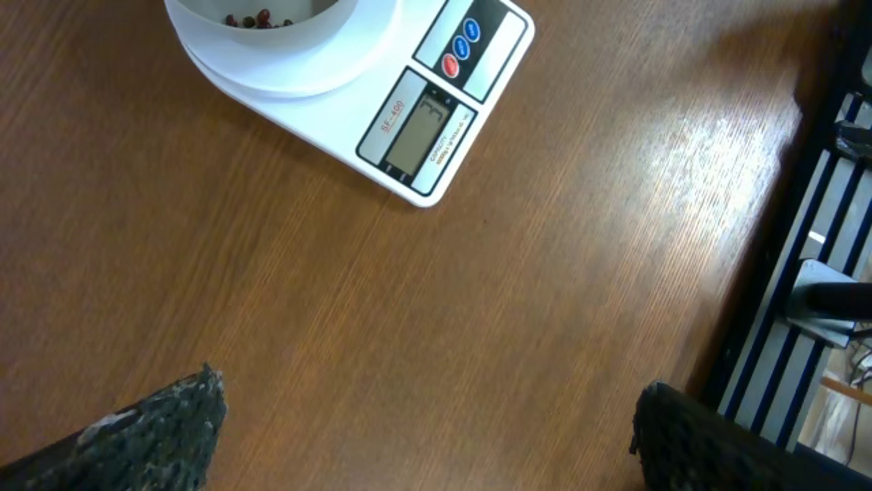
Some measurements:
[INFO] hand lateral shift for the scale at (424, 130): Left: 0.8cm.
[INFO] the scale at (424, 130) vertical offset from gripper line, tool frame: Up: 1.3cm.
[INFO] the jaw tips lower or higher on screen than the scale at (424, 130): Lower.
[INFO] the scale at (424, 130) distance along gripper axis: 22.1cm.
